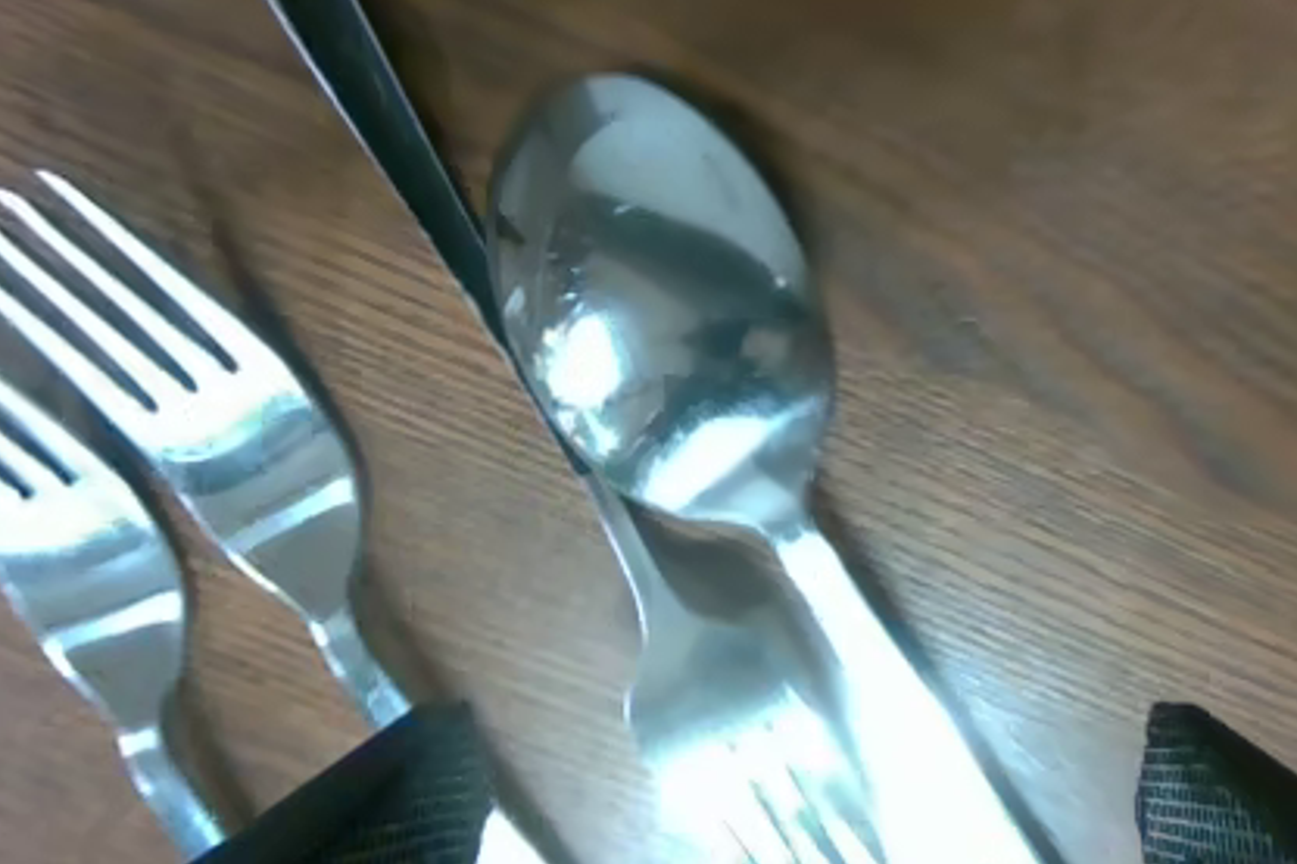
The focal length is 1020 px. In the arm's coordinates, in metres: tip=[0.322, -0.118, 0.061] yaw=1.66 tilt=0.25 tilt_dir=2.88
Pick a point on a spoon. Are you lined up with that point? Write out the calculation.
Spoon: pixel (668, 338)
Spot straight below the gripper: (767, 527)
Offset right in the picture ≈ -0.013 m
Offset up in the picture ≈ 0.031 m
Picture right, in the arm's axes = (cos(yaw), sin(yaw)) = (cos(1.66), sin(1.66)) = (-0.089, 0.996)
Picture up, in the arm's axes = (-sin(yaw), cos(yaw)) = (-0.996, -0.089)
Move = offset right × picture right + offset up × picture up = -0.013 × (-0.089, 0.996) + 0.031 × (-0.996, -0.089) = (-0.030, -0.016) m
Target = tip + move = (0.322, -0.118) + (-0.030, -0.016) = (0.292, -0.134) m
Distance to move = √((-0.030)² + (-0.016)²) = 0.034 m
Lined up (within 0.02 m)? 0.034 ≥ 0.02, so no
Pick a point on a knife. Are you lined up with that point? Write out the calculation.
Knife: pixel (350, 76)
Spot straight below the gripper: (767, 527)
Offset right in the picture ≈ -0.059 m
Offset up in the picture ≈ 0.067 m
Picture right, in the arm's axes = (cos(yaw), sin(yaw)) = (cos(1.66), sin(1.66)) = (-0.089, 0.996)
Picture up, in the arm's axes = (-sin(yaw), cos(yaw)) = (-0.996, -0.089)
Move = offset right × picture right + offset up × picture up = -0.059 × (-0.089, 0.996) + 0.067 × (-0.996, -0.089) = (-0.061, -0.065) m
Target = tip + move = (0.322, -0.118) + (-0.061, -0.065) = (0.261, -0.183) m
Distance to move = √((-0.061)² + (-0.065)²) = 0.089 m
Lined up (within 0.02 m)? 0.089 ≥ 0.02, so no
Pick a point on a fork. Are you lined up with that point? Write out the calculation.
Fork: pixel (45, 513)
Spot straight below the gripper: (767, 527)
Offset right in the picture ≈ -0.109 m
Offset up in the picture ≈ 0.003 m
Picture right, in the arm's axes = (cos(yaw), sin(yaw)) = (cos(1.66), sin(1.66)) = (-0.089, 0.996)
Picture up, in the arm's axes = (-sin(yaw), cos(yaw)) = (-0.996, -0.089)
Move = offset right × picture right + offset up × picture up = -0.109 × (-0.089, 0.996) + 0.003 × (-0.996, -0.089) = (0.007, -0.109) m
Target = tip + move = (0.322, -0.118) + (0.007, -0.109) = (0.329, -0.227) m
Distance to move = √(0.007² + (-0.109)²) = 0.109 m
Lined up (within 0.02 m)? 0.109 ≥ 0.02, so no
